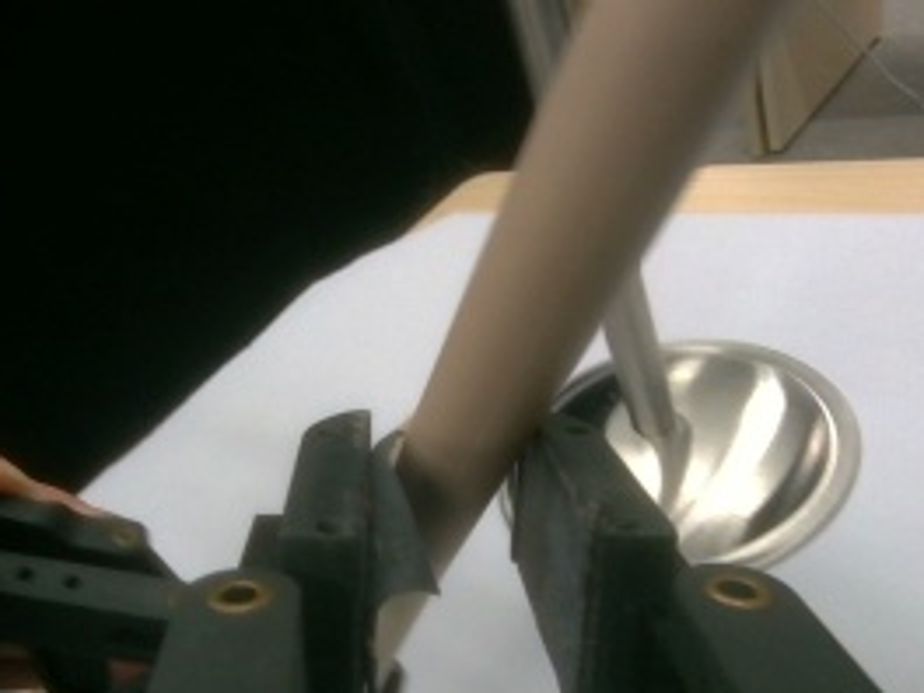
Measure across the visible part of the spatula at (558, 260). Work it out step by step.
True span ≈ 1.5 cm
Opposite edges: (494, 226), (614, 291)
Apparent span = √((614 − 494)² + (291 − 226)²) = 136 px
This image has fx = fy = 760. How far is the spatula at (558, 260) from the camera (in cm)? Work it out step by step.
Distance = focal length × true span / apparent span = 760 × 1.5 / 136 = 8.4 cm
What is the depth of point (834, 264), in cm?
37.4
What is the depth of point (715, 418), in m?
0.318
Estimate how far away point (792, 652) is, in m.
0.062
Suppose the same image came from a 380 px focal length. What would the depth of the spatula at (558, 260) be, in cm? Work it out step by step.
Distance = focal length × true span / apparent span = 380 × 1.5 / 136 = 4.2 cm
